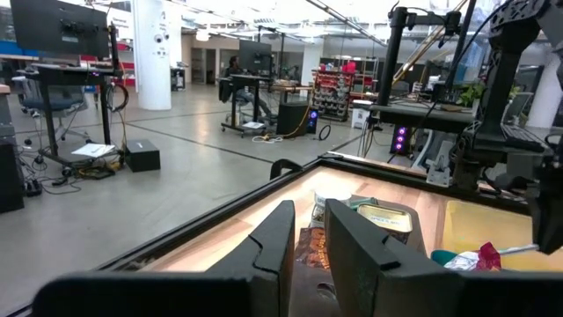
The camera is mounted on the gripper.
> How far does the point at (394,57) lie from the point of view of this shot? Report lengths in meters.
1.160 meters.
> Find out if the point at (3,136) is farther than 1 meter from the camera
Yes.
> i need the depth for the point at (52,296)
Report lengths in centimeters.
3.6 centimeters.
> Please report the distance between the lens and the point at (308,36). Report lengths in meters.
5.641 meters.
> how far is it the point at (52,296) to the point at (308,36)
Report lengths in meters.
6.155 meters.
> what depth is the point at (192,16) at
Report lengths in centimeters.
586.8 centimeters.
